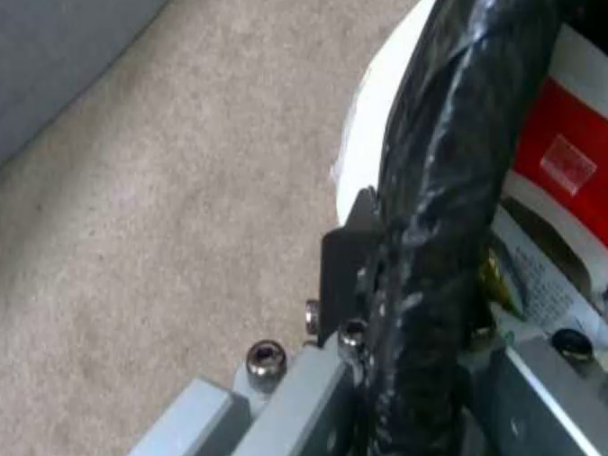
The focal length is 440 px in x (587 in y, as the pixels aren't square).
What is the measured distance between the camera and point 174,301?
0.42 meters

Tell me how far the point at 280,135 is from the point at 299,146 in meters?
0.02

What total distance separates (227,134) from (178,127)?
0.06m

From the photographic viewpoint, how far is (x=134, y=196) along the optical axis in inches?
17.63

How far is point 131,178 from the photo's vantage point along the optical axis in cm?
45.3

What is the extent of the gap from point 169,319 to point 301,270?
128 millimetres

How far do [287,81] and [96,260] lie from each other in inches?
9.10

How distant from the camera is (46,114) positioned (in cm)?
48.3

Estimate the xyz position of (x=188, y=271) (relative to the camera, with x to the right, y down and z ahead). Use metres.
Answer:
(-0.108, 0.031, 0.418)

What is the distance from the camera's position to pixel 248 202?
0.41 m

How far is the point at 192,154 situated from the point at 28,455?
0.25 meters

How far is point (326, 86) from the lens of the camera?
0.43 metres

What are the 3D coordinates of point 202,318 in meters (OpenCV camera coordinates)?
(-0.092, 0.062, 0.405)

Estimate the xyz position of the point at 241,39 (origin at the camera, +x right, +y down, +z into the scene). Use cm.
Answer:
(-6.5, -15.0, 46.9)

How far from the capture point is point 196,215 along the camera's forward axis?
16.79 inches

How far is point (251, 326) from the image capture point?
390 millimetres

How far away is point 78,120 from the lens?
49.0 cm

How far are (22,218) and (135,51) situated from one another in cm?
17.9
